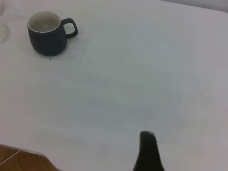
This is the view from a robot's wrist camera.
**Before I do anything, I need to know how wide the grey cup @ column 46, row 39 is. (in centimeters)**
10.7

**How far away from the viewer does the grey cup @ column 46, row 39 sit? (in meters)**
0.536

